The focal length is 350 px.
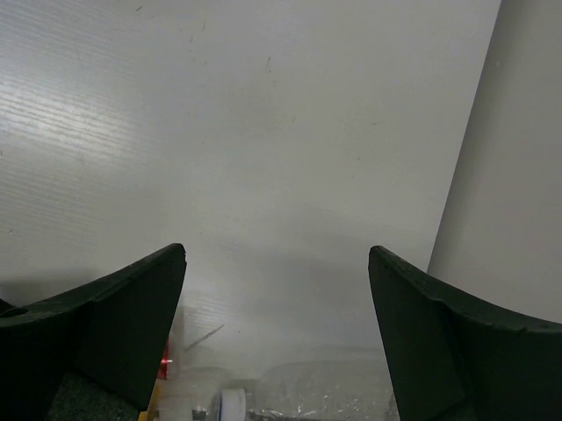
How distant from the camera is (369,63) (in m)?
0.34

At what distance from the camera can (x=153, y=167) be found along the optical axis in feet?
0.98

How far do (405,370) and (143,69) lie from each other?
0.29 meters

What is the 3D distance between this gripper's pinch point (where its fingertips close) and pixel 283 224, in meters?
0.19

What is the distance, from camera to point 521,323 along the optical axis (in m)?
0.07

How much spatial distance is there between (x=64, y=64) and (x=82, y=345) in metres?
0.28

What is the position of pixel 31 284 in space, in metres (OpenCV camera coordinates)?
(-0.212, 0.063, 0.280)

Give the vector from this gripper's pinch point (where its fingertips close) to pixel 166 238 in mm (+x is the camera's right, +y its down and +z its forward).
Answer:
(-103, 8, 157)

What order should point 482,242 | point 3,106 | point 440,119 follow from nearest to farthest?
point 3,106 < point 482,242 < point 440,119

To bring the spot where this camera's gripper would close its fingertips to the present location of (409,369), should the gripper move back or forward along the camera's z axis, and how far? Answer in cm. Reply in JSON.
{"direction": "back", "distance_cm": 5.1}

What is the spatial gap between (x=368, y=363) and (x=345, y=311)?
0.225ft

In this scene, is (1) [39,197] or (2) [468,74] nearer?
(1) [39,197]

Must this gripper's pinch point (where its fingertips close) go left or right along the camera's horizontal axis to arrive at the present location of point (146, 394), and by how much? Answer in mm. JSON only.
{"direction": "left", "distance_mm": 40}

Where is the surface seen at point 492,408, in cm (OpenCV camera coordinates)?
(3.7, 3.7, 6.3)

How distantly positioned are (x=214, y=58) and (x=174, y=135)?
0.254 feet

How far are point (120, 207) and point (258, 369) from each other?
20.3 cm

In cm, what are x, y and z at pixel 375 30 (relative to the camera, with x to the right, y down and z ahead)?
(8.7, -17.8, 34.3)

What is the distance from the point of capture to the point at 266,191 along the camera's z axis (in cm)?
32.8

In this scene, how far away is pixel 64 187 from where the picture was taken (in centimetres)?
28.0

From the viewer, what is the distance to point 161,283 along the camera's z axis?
123 mm

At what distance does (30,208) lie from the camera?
0.28 meters

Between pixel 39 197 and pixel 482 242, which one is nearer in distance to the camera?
pixel 39 197

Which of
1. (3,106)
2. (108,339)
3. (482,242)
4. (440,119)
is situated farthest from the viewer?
(440,119)

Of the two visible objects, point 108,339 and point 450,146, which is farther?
point 450,146

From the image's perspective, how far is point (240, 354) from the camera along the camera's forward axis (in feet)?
1.10

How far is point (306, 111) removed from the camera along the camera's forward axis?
0.33 m

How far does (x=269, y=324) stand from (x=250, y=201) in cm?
12.4
